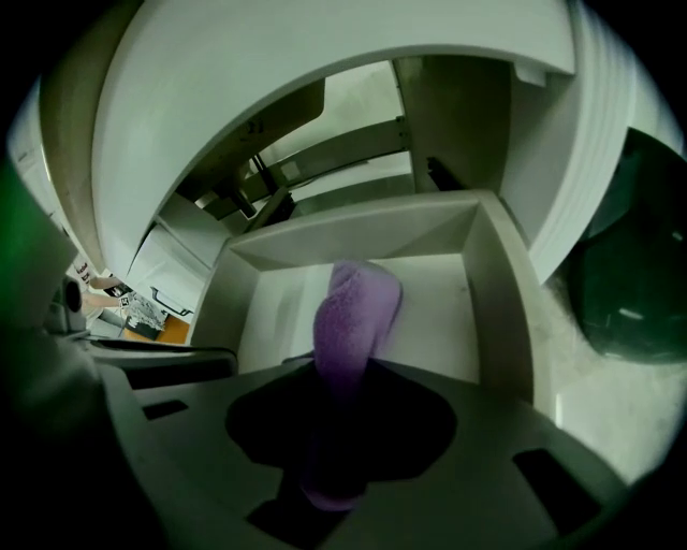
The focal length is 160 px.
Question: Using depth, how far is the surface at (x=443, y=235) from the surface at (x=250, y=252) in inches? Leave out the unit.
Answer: 7.2

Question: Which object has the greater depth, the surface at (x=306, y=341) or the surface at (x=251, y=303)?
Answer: surface at (x=251, y=303)

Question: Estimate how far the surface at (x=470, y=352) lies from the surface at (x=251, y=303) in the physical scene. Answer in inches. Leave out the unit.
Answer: 8.6

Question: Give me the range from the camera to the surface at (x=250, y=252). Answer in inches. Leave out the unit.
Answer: 6.3

